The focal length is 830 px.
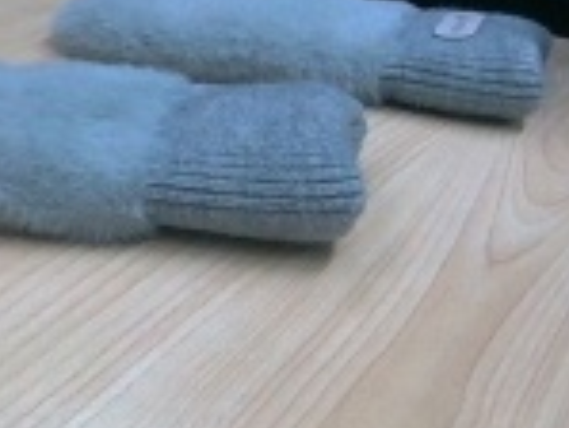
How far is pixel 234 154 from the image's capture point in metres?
0.239

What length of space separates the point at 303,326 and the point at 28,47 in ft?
0.788

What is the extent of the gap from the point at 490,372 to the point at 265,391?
56 mm

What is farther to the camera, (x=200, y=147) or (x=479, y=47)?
(x=479, y=47)

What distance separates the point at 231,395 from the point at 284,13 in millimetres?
217

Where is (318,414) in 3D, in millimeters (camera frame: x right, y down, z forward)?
(7, 45, 196)

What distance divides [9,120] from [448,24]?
0.661ft

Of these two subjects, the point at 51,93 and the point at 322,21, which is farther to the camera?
the point at 322,21

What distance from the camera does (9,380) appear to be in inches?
7.52

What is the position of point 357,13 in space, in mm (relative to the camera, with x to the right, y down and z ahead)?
(31, -89, 377)

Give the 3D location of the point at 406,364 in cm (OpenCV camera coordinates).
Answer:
(2.8, 3.6, 21.6)

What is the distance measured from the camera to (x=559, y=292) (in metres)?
0.253

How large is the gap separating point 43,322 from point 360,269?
93 mm

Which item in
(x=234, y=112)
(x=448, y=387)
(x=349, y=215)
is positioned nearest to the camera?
(x=448, y=387)

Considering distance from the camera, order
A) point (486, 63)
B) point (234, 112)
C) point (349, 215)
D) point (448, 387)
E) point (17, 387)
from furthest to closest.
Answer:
point (486, 63) > point (234, 112) > point (349, 215) > point (448, 387) > point (17, 387)

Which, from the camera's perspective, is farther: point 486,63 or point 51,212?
point 486,63

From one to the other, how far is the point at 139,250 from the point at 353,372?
0.073 meters

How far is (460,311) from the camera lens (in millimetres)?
238

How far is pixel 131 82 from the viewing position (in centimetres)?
28.4

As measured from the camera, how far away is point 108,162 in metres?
0.236

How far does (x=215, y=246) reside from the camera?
9.97 inches

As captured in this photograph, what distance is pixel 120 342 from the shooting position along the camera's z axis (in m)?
0.209

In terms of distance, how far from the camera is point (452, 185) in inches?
12.02
